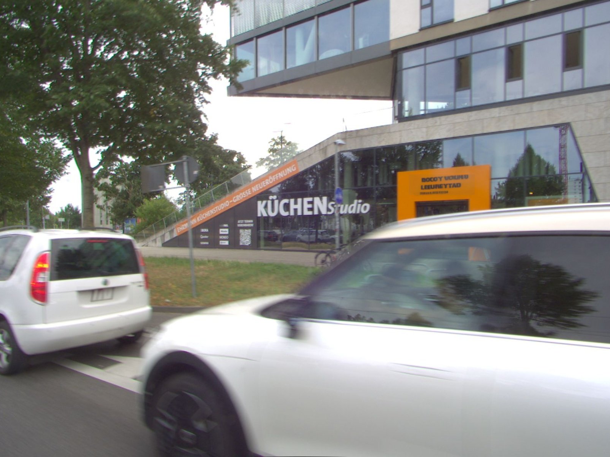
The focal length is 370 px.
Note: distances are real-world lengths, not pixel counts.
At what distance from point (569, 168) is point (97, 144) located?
16.9 m

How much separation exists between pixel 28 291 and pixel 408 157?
27.1 m

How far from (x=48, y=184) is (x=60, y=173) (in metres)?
1.89

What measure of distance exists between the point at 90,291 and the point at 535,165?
4158cm

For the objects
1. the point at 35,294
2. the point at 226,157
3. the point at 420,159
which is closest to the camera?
the point at 35,294

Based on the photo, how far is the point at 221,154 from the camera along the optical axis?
12.7m

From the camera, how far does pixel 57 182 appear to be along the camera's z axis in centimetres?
1602

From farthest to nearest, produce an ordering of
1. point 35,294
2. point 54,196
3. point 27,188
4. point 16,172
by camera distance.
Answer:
point 54,196 > point 27,188 > point 16,172 > point 35,294

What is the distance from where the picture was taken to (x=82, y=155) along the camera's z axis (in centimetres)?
964

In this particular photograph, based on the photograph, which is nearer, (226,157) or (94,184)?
(94,184)

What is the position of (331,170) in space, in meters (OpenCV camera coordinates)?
(2.48, -5.10, 34.45)

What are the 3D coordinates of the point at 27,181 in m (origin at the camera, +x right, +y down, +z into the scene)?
(-11.50, -1.90, 15.33)

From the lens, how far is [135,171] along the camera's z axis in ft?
233

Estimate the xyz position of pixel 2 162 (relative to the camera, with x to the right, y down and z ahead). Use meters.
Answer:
(-12.21, -2.55, 14.92)

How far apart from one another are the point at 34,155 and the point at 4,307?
15.2m

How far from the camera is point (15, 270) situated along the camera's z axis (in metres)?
4.07

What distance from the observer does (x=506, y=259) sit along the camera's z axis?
154 centimetres

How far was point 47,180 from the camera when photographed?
1568cm

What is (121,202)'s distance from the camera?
68.0 m

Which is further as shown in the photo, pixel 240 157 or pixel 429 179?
pixel 429 179

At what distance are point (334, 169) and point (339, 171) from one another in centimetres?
84

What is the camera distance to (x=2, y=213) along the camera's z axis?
43294 mm

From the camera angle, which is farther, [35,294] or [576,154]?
[576,154]
